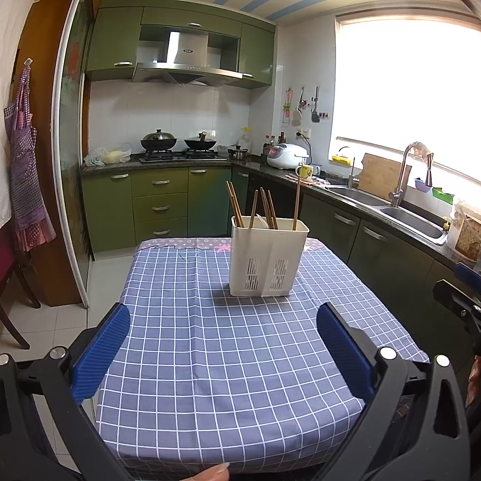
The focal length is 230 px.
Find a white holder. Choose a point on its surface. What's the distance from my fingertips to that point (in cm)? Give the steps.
Where the fingertips would meet: pixel (222, 301), depth ≈ 13.1 cm
White holder: pixel (267, 257), depth ≈ 42.3 cm
Ahead = object depth - fingertip depth = 42.3 - 13.1 = 29.2 cm
Right of the fingertips ≈ 8.5 cm
Down from the fingertips ≈ -0.6 cm
Total distance = sqrt(ahead^2 + right^2 + down^2) = sqrt(29.2^2 + 8.5^2 + (-0.6)^2) = 30.4 cm
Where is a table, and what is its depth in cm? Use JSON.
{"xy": [224, 370], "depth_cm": 30.7}
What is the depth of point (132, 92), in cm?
170.4
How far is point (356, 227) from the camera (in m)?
0.928
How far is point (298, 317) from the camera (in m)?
0.418
